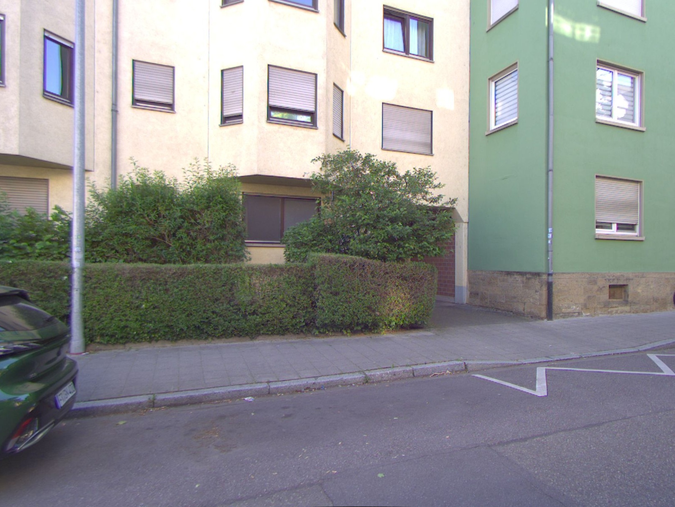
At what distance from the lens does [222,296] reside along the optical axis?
751cm

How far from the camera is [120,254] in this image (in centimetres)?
769

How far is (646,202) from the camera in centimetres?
1142

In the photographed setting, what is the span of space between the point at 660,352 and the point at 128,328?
906 cm

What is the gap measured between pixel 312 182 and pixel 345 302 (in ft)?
9.87

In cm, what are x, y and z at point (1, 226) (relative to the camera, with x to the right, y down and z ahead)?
(-560, -43, 729)

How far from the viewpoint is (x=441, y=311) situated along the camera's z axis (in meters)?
10.6

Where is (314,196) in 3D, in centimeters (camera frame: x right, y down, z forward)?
(-60, -147, 1119)

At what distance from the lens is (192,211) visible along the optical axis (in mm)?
8484

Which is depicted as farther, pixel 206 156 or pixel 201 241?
pixel 206 156

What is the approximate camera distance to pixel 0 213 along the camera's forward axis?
734 centimetres

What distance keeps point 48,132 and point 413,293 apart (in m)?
7.93

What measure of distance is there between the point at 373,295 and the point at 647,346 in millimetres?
5292

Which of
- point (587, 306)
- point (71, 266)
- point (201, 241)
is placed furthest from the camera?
point (587, 306)

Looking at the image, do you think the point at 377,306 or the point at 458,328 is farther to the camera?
the point at 458,328

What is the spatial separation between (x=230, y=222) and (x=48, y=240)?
3.07 meters

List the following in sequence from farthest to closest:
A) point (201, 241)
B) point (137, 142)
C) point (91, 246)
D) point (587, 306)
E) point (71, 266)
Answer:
point (587, 306) > point (137, 142) > point (201, 241) > point (91, 246) > point (71, 266)

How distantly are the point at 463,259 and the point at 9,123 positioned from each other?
11.4 m

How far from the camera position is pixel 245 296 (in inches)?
289

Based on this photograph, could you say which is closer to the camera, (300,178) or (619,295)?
(300,178)

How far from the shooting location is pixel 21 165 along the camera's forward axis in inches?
355

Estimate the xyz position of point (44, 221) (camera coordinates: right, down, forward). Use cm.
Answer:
(-498, -53, 743)

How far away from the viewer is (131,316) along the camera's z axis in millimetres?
6899
